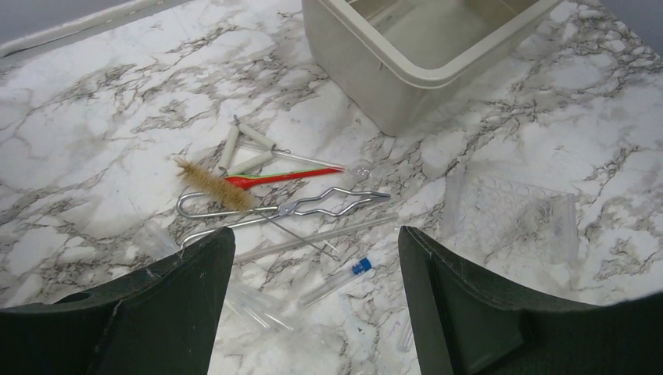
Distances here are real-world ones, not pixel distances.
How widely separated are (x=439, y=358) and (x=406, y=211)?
0.297m

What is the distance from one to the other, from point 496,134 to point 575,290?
0.660ft

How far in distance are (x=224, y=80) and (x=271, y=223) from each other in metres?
0.202

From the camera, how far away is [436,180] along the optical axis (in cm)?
40.5

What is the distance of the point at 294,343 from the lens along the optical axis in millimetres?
334

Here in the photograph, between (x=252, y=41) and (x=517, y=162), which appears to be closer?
(x=517, y=162)

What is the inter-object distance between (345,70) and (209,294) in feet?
1.059

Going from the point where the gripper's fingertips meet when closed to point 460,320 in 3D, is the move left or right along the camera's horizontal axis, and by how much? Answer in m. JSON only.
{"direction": "right", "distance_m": 0.038}

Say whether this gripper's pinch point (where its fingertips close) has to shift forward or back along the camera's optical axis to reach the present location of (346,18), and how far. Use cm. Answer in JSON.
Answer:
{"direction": "forward", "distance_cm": 14.5}

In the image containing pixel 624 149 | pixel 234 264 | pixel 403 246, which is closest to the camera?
pixel 403 246

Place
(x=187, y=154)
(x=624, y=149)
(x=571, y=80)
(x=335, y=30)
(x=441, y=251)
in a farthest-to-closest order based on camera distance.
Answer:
(x=571, y=80)
(x=624, y=149)
(x=187, y=154)
(x=335, y=30)
(x=441, y=251)

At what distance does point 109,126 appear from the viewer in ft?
1.322

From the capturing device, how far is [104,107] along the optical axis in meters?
0.412

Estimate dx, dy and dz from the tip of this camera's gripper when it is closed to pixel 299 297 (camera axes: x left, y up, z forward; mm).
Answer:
(30, -90, 200)

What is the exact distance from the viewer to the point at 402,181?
0.402 meters

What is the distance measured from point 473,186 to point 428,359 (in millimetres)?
332

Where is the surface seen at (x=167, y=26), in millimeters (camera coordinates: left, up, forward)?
(230, 228, 462)

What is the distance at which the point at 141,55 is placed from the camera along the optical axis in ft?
1.450

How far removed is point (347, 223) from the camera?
1.245ft

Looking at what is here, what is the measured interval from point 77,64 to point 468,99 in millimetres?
512

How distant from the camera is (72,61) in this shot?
43.2 centimetres

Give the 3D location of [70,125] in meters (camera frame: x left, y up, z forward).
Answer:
(0.316, 0.079, 0.401)

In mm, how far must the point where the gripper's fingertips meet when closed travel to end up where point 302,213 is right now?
221

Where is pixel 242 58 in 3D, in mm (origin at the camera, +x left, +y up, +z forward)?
(123, 178, 449)

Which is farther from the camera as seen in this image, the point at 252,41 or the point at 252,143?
the point at 252,41

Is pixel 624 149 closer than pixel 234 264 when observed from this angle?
No

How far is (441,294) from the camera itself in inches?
3.75
